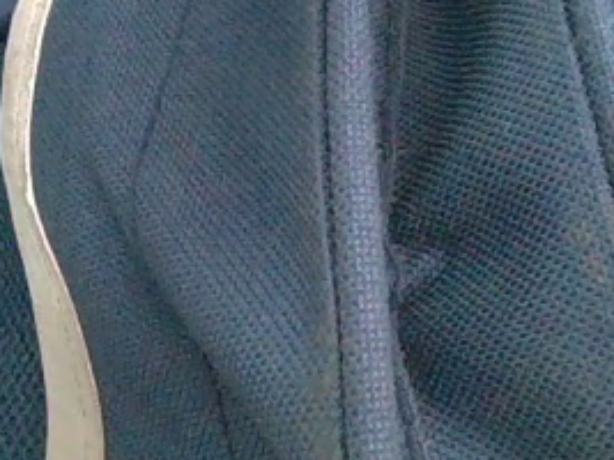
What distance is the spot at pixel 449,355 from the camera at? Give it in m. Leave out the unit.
0.104
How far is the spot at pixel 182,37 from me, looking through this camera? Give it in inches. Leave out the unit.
4.9
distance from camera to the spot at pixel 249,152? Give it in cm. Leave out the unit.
10.8
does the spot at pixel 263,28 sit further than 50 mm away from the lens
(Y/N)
Y
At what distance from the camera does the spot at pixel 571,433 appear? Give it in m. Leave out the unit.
0.094
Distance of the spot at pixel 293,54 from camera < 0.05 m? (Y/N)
N
